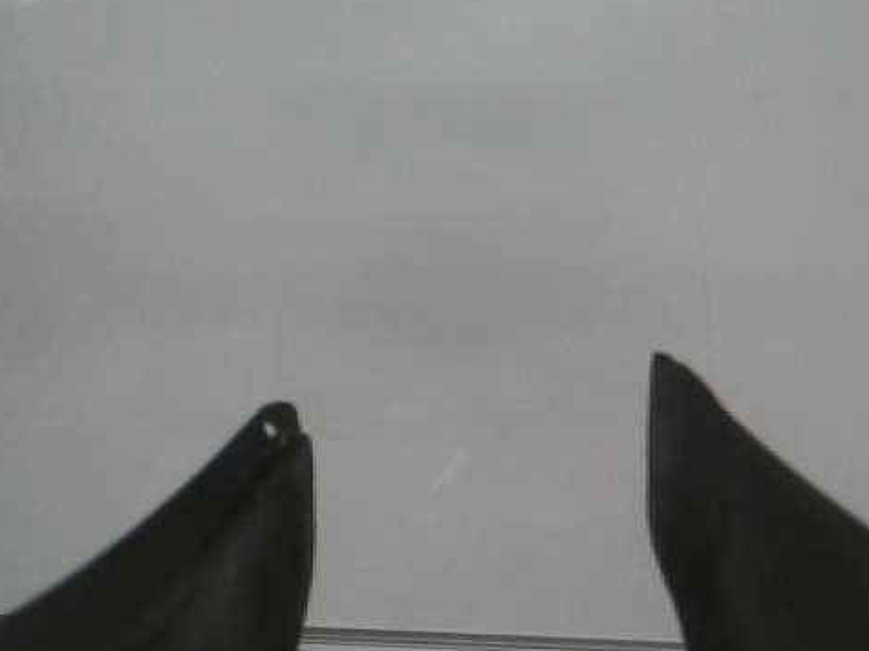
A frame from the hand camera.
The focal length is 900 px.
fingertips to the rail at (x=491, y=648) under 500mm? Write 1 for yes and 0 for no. 1
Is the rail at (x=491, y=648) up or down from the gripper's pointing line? down
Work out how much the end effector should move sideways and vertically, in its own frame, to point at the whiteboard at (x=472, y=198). 2mm to the left / 54mm down
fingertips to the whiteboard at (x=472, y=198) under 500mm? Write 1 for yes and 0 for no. 1
